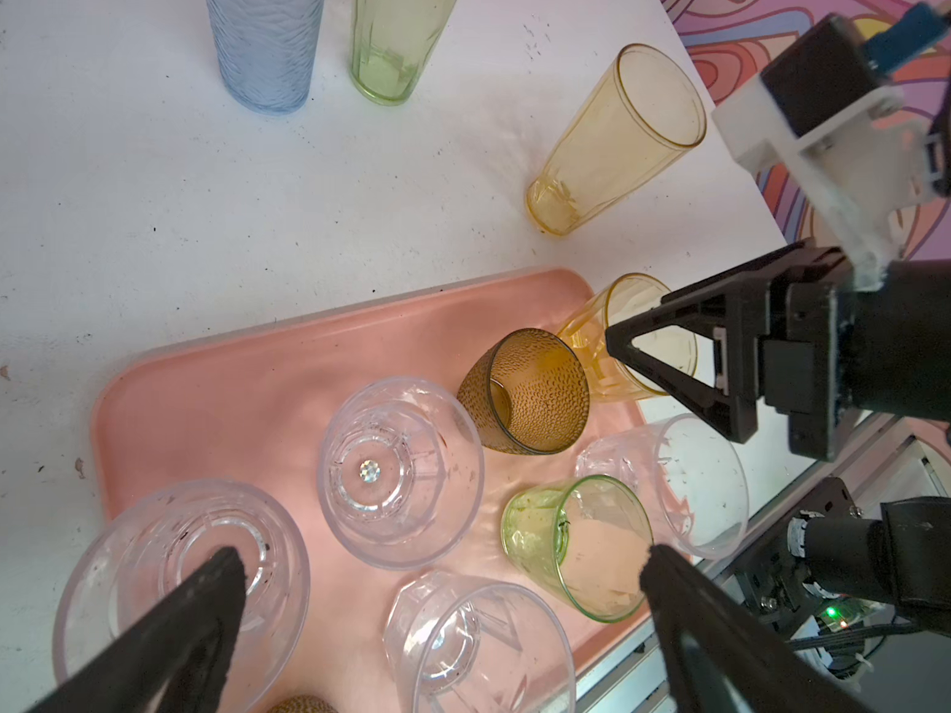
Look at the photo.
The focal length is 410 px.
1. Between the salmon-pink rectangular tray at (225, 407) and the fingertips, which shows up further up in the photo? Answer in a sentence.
The salmon-pink rectangular tray at (225, 407) is further up in the photo.
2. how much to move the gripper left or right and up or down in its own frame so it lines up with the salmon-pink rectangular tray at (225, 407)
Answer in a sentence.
In the tool frame, pointing the fingers straight at the salmon-pink rectangular tray at (225, 407) calls for a shift of 134 millimeters left and 64 millimeters down.
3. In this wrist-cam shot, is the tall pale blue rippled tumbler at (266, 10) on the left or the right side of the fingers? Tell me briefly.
Going by the photo, left.
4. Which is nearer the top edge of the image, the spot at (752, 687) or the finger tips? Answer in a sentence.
The finger tips are nearer the top of the image than the spot at (752, 687).
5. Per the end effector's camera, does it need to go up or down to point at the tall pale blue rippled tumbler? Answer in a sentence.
Shift up, then it points at the tall pale blue rippled tumbler.
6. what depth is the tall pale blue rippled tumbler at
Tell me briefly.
Maybe 251 millimeters.
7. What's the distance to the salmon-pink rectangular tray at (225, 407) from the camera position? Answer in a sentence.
I'd estimate 258 millimeters.
